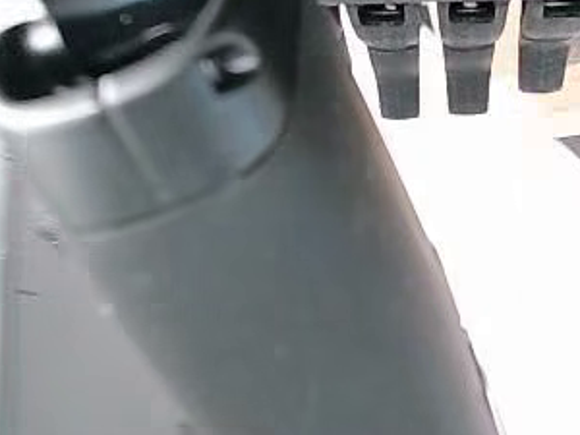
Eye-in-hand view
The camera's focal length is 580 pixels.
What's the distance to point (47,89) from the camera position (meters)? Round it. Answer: approximately 0.06 meters
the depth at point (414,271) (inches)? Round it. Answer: approximately 3 inches
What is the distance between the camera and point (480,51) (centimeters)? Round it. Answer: approximately 14 centimeters
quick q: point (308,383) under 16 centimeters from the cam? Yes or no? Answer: yes
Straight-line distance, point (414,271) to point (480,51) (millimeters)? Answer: approximately 89 millimeters
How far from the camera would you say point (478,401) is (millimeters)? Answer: approximately 82 millimeters
